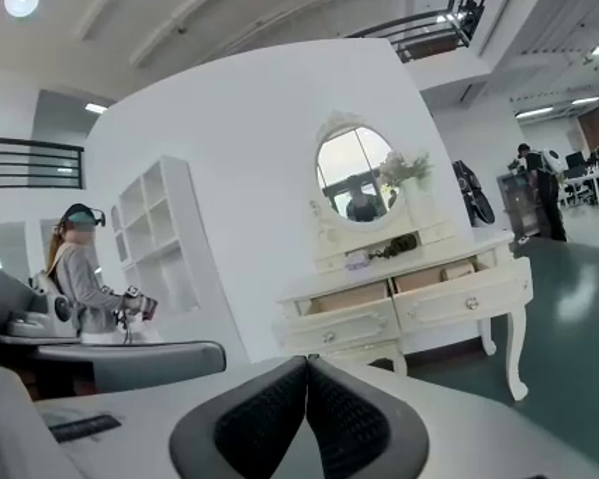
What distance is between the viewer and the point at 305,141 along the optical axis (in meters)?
1.21

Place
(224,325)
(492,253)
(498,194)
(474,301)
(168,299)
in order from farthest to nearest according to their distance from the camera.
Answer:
(498,194) > (168,299) > (224,325) > (492,253) > (474,301)

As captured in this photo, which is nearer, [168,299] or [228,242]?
[228,242]

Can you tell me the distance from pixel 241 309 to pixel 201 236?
613 millimetres

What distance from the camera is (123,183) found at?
1.89 meters

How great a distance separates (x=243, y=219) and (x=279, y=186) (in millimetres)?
337

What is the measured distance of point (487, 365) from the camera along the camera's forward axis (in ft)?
2.62

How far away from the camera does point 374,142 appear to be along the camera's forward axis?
3.548ft

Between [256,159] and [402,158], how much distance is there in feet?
2.92

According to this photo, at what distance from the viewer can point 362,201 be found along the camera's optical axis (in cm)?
112.9

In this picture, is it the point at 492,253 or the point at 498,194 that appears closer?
the point at 492,253

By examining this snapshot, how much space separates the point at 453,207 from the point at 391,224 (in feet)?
1.16

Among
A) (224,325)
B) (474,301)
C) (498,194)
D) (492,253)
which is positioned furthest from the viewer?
(498,194)

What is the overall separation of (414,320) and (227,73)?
1.97 meters

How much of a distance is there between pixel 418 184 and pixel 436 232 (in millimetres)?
243

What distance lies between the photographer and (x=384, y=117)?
1040mm

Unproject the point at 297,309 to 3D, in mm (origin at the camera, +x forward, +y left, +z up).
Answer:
(875, 10, -300)

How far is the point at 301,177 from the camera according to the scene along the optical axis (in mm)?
1234

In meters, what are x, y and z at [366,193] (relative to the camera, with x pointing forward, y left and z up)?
(1.120, -0.364, 0.256)

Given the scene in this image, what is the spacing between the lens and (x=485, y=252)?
1.955 ft

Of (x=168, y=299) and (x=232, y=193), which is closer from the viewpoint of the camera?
(x=232, y=193)

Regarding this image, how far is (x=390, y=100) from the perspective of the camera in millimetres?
1023

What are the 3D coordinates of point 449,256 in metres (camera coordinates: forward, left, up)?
(0.619, -0.501, -0.053)
